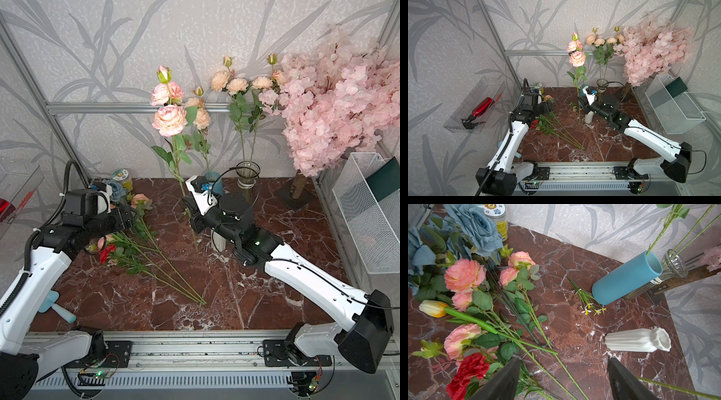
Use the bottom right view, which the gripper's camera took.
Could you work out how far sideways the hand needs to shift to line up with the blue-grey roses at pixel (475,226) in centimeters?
left: 17.4 cm
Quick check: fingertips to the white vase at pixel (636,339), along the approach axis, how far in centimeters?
16.2 cm
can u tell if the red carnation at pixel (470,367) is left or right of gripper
left
